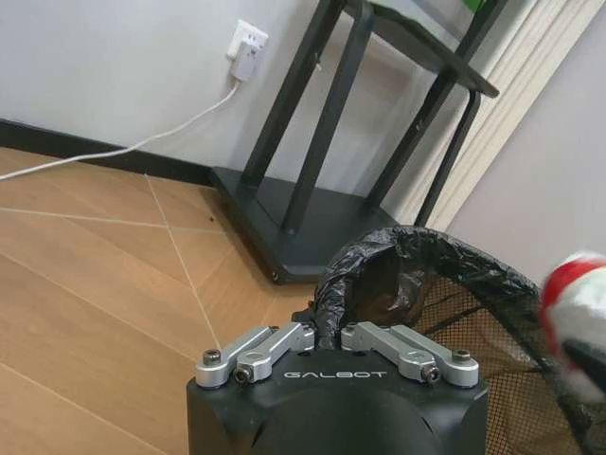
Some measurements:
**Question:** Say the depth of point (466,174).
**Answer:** Roughly 145.6 centimetres from the viewpoint.

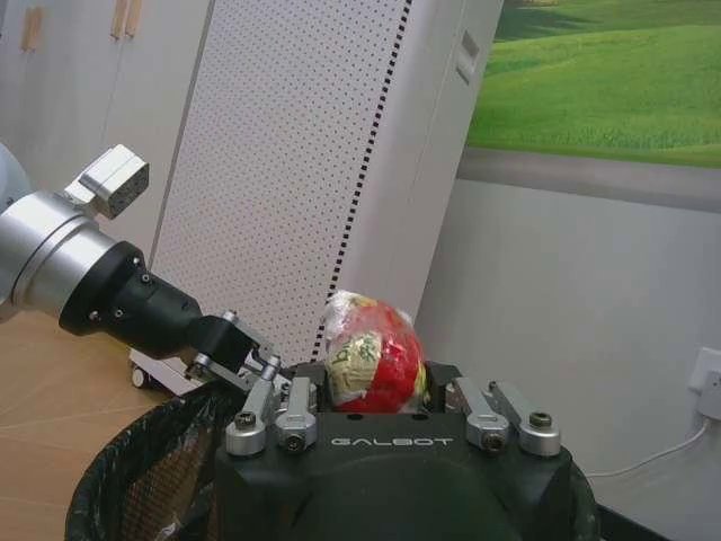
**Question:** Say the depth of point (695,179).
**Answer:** Roughly 87.1 centimetres from the viewpoint.

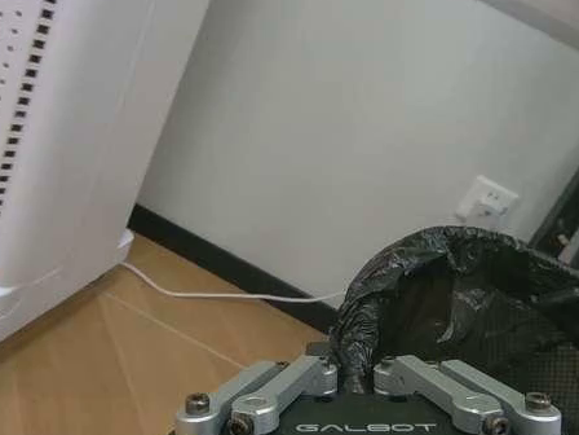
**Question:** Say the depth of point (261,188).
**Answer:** Roughly 102.0 centimetres from the viewpoint.

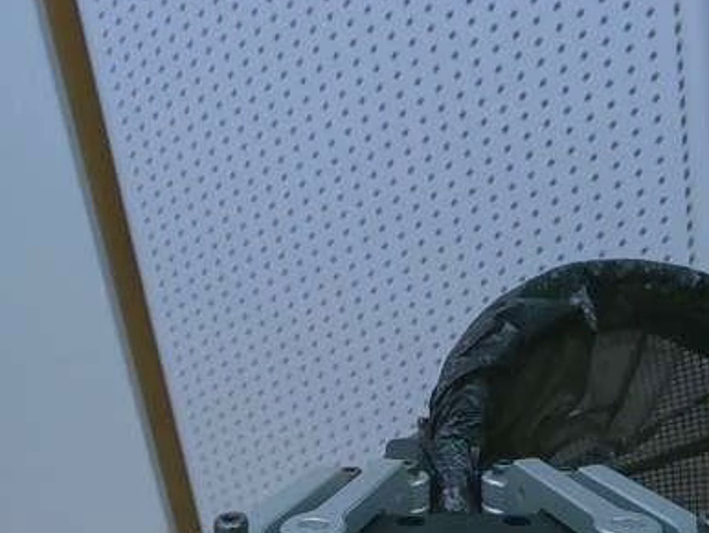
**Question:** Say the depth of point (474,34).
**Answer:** Roughly 60.7 centimetres from the viewpoint.

